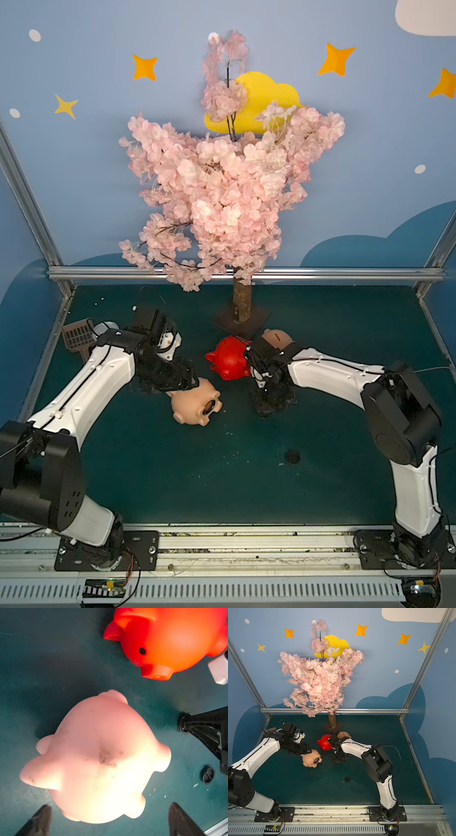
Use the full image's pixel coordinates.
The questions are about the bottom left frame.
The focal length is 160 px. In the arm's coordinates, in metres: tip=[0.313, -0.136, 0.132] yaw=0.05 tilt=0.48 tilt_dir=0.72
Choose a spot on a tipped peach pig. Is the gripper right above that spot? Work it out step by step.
Tipped peach pig: at (100, 760)
Going straight down, the gripper lands at: (101, 783)
Error right in the image ≈ 0.001 m
Error up in the image ≈ 0.016 m
Image right, in the arm's axes = (cos(yaw), sin(yaw)) = (cos(0.05), sin(0.05)) = (0.999, 0.050)
Image up, in the arm's axes = (-sin(yaw), cos(yaw)) = (-0.050, 0.999)
Move = error right * image right + error up * image up = 0.001 * (0.999, 0.050) + 0.016 * (-0.050, 0.999) = (0.000, 0.016) m
Target = tip + move = (0.313, -0.136) + (0.000, 0.016) = (0.313, -0.120) m
Distance to move = sqrt(0.000^2 + 0.016^2) = 0.016 m
Lined up (within 0.02 m)? 0.016 < 0.02, so yes
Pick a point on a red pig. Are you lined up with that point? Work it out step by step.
Red pig: at (173, 622)
Going straight down, the gripper lands at: (101, 783)
Error right in the image ≈ 0.068 m
Error up in the image ≈ 0.110 m
Image right, in the arm's axes = (cos(yaw), sin(yaw)) = (cos(0.05), sin(0.05)) = (0.999, 0.050)
Image up, in the arm's axes = (-sin(yaw), cos(yaw)) = (-0.050, 0.999)
Move = error right * image right + error up * image up = 0.068 * (0.999, 0.050) + 0.110 * (-0.050, 0.999) = (0.062, 0.113) m
Target = tip + move = (0.313, -0.136) + (0.062, 0.113) = (0.375, -0.023) m
Distance to move = sqrt(0.062^2 + 0.113^2) = 0.129 m
Lined up (within 0.02 m)? 0.129 >= 0.02, so no
